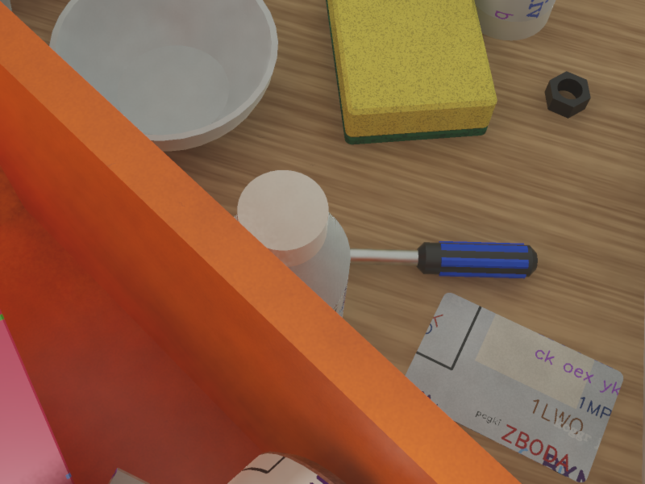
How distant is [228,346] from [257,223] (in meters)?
0.042

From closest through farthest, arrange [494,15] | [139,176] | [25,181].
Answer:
1. [139,176]
2. [25,181]
3. [494,15]

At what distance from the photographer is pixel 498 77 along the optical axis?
45.8cm

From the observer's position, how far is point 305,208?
290 millimetres

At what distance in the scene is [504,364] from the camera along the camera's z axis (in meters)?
0.388

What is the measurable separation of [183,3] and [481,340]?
0.736ft

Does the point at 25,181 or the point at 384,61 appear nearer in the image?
the point at 25,181

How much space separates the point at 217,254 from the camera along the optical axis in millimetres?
221

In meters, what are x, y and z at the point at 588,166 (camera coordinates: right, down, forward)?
(0.132, -0.037, 0.436)

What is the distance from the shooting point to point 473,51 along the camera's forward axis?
429 mm

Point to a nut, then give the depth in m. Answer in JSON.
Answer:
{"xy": [571, 86], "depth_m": 0.451}

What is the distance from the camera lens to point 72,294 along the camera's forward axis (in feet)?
1.292

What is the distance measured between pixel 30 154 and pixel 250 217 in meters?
0.083

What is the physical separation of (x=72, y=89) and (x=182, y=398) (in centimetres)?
17.2

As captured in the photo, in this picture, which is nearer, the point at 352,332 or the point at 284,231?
the point at 352,332

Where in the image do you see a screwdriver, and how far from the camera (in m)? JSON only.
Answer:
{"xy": [457, 259], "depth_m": 0.395}

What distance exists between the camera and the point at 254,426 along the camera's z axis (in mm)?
337

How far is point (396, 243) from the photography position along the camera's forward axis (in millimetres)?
414

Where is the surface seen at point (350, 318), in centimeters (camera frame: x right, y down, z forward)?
(1.3, 3.4, 39.6)
